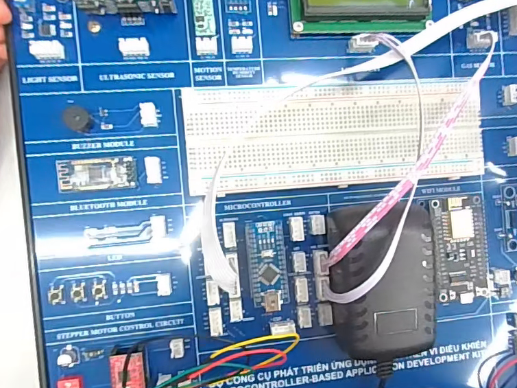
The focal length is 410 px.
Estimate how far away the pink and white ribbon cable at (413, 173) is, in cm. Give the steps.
Edges: (495, 33), (333, 263)
Real span ≈ 14.5 cm
Span in the image = sqrt((495 - 333)^2 + (263 - 33)^2) = 281 px
Depth = focal length * real span / span in the image = 410 * 14.5 / 281 = 21.2 cm
